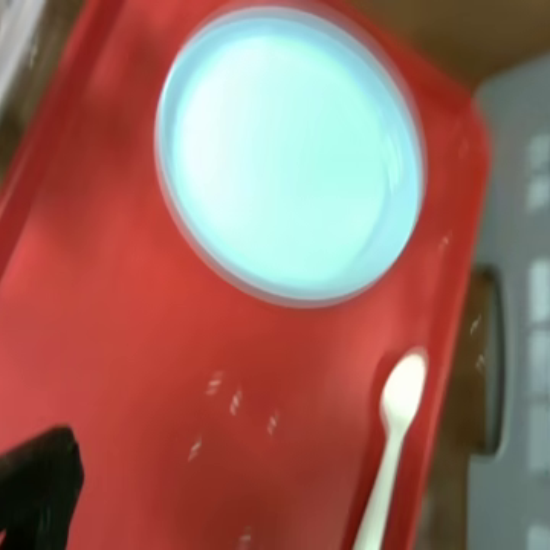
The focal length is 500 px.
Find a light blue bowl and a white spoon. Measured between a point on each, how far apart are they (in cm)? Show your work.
Light blue bowl: at (287, 135), depth ≈ 32.8 cm
White spoon: at (407, 379), depth ≈ 35.1 cm
Offset in the image plane ≈ 18.6 cm
Depth offset = 35.1 - 32.8 = 2.3 cm
Distance = √(offset in the image plane² + depth offset²) = √(18.6² + 2.3²) = 18.7 cm
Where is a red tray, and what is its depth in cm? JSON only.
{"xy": [210, 387], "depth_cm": 29.0}
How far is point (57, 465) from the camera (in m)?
0.087
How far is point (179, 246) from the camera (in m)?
0.288
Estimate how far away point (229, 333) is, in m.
0.299
